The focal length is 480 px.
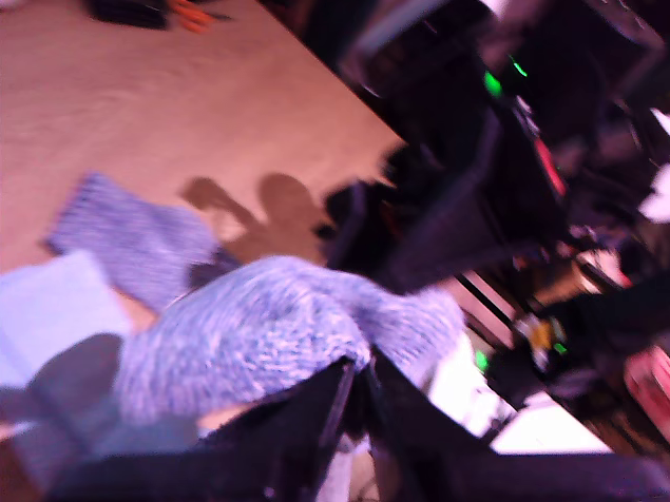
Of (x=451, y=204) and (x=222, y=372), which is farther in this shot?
(x=451, y=204)

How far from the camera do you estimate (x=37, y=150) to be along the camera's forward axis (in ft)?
1.288

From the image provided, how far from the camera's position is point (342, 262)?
0.189m

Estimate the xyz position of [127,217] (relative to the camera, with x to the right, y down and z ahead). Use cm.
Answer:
(-16.2, -2.6, 37.7)

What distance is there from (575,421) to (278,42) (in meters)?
0.658

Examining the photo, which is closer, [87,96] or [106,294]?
[106,294]

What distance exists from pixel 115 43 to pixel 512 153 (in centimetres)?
47.7

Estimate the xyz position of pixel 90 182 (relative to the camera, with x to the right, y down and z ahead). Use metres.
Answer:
(-0.188, -0.052, 0.373)

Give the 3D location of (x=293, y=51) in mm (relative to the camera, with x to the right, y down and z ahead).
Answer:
(-61, -298, 719)

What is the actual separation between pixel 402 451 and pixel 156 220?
0.365m

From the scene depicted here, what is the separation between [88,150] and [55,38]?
137 mm

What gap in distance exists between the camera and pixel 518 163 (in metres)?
0.183

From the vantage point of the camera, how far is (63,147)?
1.336ft

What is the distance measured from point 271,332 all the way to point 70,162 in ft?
1.178

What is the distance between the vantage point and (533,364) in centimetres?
51.0

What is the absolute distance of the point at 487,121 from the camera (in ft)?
0.582

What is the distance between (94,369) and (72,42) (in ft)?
1.106

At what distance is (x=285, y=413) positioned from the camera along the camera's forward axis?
0.094 metres

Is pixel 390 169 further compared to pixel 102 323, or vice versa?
pixel 102 323

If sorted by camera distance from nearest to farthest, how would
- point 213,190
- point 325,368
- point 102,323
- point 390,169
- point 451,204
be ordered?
point 325,368, point 451,204, point 390,169, point 102,323, point 213,190

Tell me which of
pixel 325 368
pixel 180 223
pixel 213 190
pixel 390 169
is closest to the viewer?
pixel 325 368

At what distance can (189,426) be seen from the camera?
33.5cm

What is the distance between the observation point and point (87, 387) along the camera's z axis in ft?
1.026
